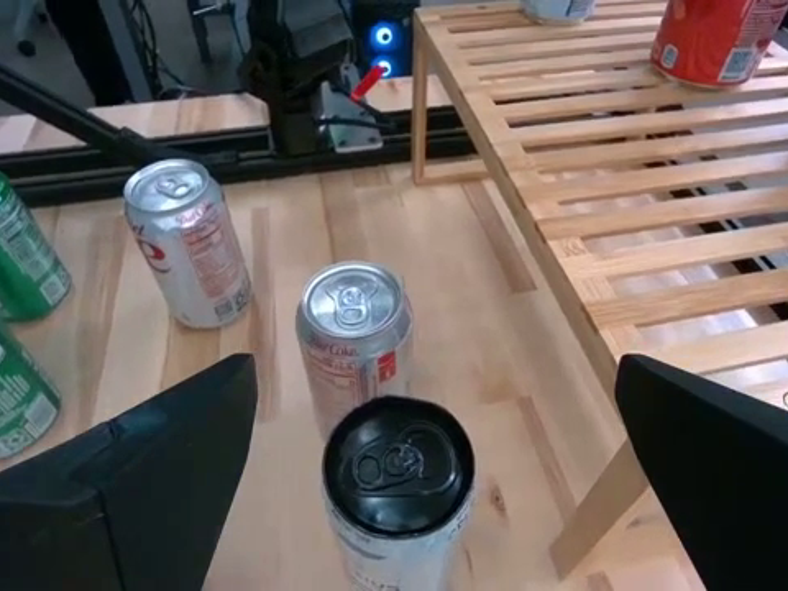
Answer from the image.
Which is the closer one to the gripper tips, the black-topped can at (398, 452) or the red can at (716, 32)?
the black-topped can
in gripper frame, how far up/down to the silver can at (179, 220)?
22 mm down
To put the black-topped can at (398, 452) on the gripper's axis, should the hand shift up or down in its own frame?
down
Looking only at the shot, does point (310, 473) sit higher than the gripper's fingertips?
no
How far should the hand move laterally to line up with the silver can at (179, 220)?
154 mm left
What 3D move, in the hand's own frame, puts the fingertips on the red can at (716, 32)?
180 mm right, then 90 mm up, then 262 mm forward
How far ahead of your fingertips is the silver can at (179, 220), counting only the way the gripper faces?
242 mm
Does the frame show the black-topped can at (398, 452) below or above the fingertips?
below
